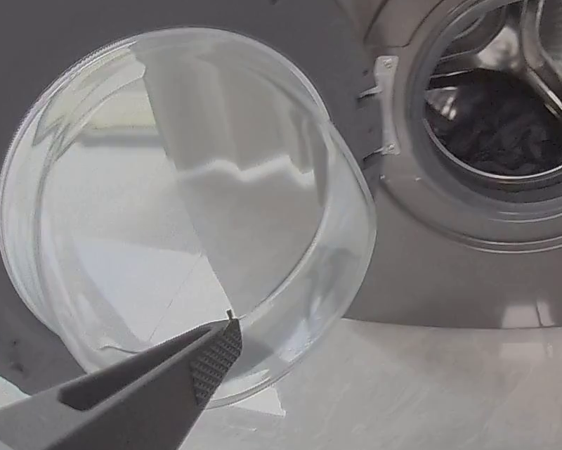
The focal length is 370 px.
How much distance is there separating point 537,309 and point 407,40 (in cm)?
52.7

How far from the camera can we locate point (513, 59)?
1.718 feet

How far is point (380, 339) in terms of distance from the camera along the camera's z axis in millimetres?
701

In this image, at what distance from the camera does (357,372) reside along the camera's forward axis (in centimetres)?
66.3

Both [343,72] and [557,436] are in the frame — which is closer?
[343,72]

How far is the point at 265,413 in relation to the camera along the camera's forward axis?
0.646 metres

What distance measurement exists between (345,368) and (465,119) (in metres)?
0.515

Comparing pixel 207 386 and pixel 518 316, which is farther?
pixel 518 316

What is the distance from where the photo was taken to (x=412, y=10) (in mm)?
327

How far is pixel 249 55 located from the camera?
268mm

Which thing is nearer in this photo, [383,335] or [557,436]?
[557,436]

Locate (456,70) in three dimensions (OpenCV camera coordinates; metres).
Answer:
(0.320, -0.286, 0.586)

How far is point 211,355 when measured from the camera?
10.6 cm

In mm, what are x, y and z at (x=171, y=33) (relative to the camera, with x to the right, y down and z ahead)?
(-82, -125, 235)

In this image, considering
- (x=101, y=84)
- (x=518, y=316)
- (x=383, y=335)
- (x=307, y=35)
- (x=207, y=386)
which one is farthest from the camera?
(x=383, y=335)

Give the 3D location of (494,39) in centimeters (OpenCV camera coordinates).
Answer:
(37.0, -32.7, 51.7)

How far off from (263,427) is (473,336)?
16.35 inches

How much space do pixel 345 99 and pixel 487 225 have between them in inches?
11.78

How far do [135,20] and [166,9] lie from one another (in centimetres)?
2.2

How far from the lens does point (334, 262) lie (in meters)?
0.325

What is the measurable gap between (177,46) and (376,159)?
255mm

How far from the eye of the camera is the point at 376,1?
1.087 ft

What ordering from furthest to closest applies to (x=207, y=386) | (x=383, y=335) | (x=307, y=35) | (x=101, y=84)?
1. (x=383, y=335)
2. (x=307, y=35)
3. (x=101, y=84)
4. (x=207, y=386)
